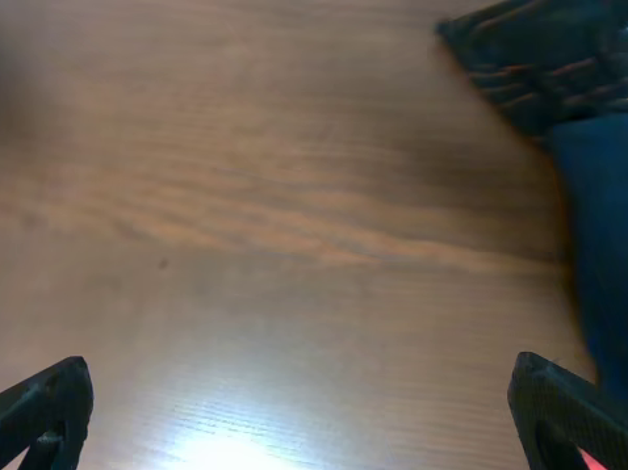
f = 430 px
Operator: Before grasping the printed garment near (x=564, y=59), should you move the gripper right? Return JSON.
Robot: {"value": true}
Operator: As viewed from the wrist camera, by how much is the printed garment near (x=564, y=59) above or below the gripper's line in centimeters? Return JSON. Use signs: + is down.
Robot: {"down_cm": -5.9}
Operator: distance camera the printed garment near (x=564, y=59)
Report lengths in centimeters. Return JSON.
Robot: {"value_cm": 31.3}
